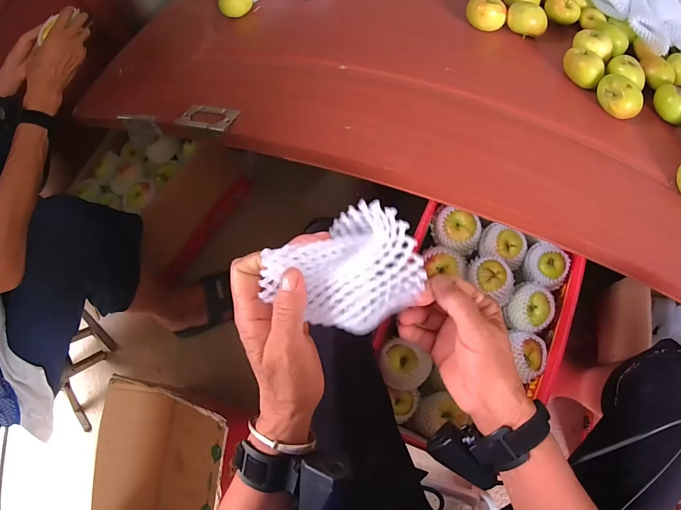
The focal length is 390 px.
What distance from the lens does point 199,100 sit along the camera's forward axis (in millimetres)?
564

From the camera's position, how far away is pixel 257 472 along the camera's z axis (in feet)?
0.831

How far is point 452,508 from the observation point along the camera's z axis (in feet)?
2.087

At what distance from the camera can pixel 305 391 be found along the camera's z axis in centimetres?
25.4

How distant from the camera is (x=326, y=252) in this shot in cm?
26.1

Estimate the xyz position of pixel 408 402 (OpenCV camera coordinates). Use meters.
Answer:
(0.104, 0.228, 0.574)

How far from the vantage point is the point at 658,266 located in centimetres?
35.3

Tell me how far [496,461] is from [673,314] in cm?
65.9

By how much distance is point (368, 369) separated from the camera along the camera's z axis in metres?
0.419

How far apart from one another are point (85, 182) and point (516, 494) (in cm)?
93.3

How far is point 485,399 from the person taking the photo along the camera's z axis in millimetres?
255

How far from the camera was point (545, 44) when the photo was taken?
0.504m

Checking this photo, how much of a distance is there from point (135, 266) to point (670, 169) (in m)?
0.811

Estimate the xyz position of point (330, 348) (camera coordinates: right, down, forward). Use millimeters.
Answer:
(-10, 95, 394)

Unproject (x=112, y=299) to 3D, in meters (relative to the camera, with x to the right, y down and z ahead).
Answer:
(-0.368, 0.059, 0.553)
